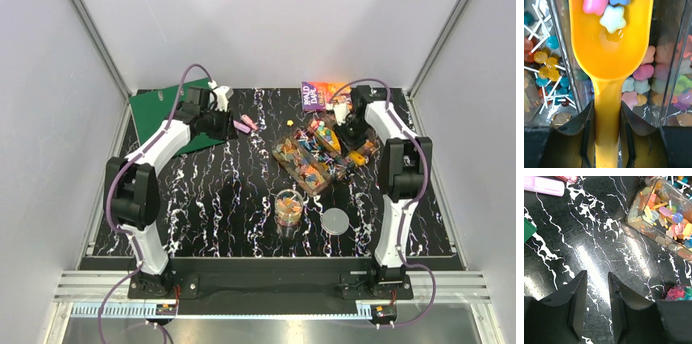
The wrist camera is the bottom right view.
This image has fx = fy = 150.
**How far the fingers are from the tray located at (673, 229), in centimeters? Number only.**
25.9

